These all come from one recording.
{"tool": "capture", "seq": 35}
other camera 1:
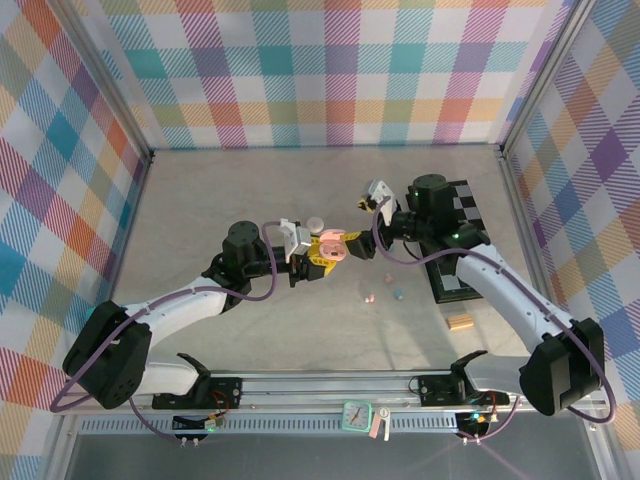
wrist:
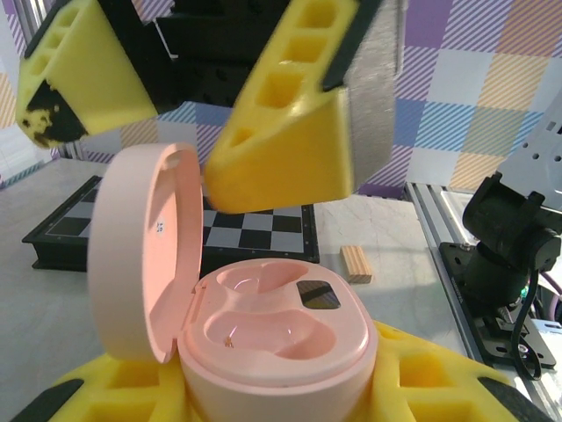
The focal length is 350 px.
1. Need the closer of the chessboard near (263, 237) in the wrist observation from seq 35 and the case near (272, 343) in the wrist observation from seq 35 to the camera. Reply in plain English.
Going with the case.
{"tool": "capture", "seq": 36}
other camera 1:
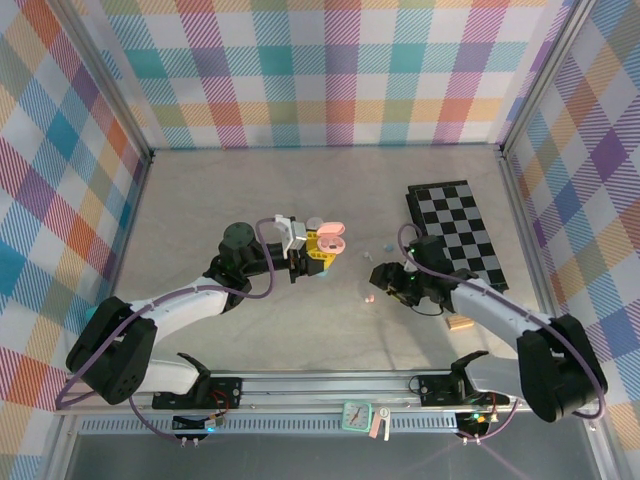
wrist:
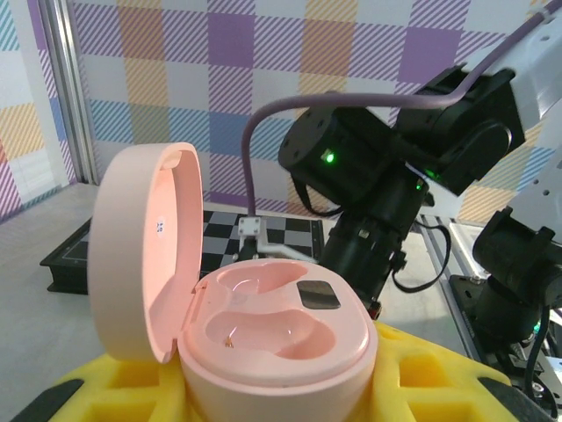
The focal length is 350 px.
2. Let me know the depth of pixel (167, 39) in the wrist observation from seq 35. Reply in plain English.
Roughly 169 mm from the viewpoint.
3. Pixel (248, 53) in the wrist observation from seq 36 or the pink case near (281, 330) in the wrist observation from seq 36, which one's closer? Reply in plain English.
That's the pink case near (281, 330) in the wrist observation from seq 36.
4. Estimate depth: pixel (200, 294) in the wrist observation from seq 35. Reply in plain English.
Close to 79 mm.
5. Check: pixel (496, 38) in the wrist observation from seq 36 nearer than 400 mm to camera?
no
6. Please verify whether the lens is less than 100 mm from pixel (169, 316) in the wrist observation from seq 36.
yes
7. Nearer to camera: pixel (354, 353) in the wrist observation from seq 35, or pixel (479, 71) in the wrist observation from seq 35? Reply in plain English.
Pixel (354, 353) in the wrist observation from seq 35.
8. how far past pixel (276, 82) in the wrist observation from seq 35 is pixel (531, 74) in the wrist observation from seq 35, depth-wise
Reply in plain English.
My estimate is 501 mm.
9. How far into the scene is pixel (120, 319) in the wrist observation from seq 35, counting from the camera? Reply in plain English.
Roughly 52 mm from the viewpoint.
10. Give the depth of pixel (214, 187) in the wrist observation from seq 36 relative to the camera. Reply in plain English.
Pixel (214, 187) in the wrist observation from seq 36 sits about 771 mm away.
